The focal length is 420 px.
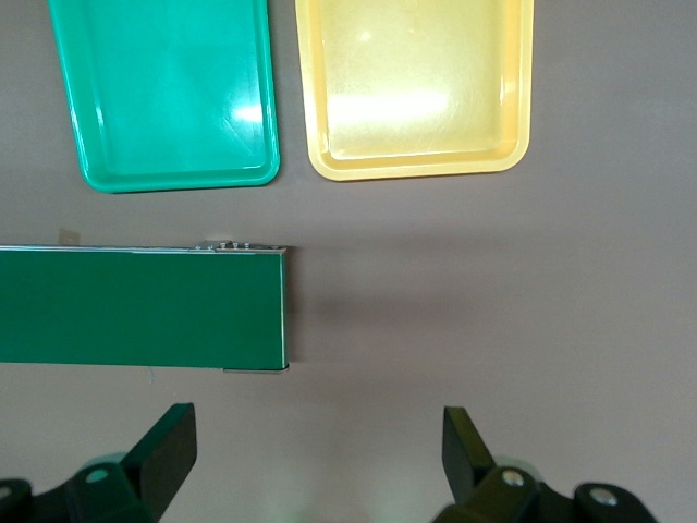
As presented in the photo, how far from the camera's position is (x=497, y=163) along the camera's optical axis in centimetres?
51.1

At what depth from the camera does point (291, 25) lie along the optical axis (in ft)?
1.643

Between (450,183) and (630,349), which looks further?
(630,349)

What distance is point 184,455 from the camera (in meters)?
0.141

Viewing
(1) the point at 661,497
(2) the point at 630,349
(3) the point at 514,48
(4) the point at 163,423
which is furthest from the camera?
(1) the point at 661,497

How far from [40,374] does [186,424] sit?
630mm

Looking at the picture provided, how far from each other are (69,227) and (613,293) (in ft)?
2.433

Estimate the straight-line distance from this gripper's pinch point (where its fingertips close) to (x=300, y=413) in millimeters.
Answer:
486

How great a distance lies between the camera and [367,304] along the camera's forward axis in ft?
1.893

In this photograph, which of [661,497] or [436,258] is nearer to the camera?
[436,258]

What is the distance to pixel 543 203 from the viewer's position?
1.769ft

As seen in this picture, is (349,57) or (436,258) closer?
(349,57)

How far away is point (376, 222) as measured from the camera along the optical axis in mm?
552

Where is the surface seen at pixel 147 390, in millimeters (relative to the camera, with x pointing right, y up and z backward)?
(-300, -188, -617)

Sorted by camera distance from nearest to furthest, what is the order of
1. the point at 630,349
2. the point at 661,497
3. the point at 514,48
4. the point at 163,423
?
the point at 163,423
the point at 514,48
the point at 630,349
the point at 661,497

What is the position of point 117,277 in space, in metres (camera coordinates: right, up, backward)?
(-0.283, -0.017, -0.507)

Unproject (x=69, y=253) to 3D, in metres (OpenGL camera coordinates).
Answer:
(-0.339, 0.012, -0.502)

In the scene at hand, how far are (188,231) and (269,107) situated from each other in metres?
0.195

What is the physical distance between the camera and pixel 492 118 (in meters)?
0.519

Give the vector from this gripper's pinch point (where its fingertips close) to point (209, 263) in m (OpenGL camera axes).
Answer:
(-0.158, 0.060, -0.337)

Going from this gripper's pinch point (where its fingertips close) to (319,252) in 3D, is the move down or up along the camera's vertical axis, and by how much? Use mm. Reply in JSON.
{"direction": "up", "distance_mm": 74}

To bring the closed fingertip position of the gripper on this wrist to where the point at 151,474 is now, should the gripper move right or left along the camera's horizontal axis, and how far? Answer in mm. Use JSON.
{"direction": "left", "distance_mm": 45}

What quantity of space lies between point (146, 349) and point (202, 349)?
0.070 metres

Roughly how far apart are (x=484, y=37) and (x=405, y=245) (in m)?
0.267

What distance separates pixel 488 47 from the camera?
500 millimetres

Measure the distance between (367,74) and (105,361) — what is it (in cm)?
48.6

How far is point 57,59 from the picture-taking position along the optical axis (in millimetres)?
518
